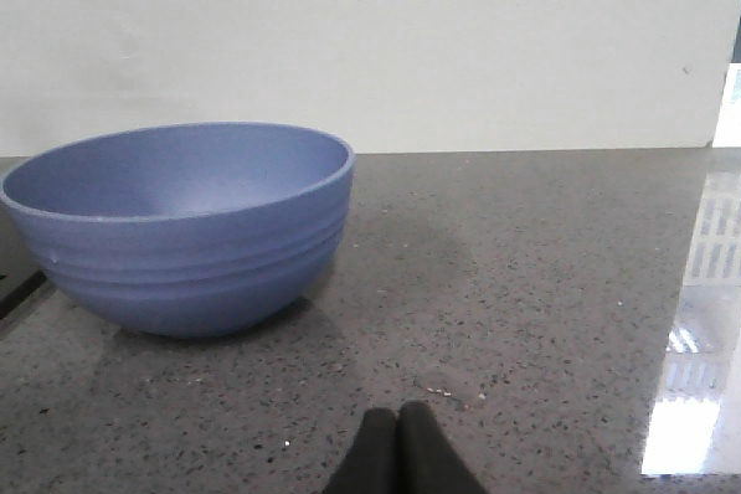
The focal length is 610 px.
Give me the side offset to the bowl at x=186, y=230, measured from the fingertips.
left 7.3 centimetres
The bowl at x=186, y=230: how far in front of the fingers, along the direction the hand points?
10.6 centimetres
